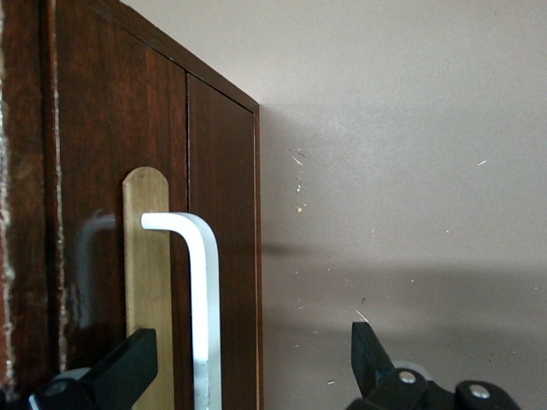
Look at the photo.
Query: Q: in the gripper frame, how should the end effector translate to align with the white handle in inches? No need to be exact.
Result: 1 left, then 2 up
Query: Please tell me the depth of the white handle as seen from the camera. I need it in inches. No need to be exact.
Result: 5
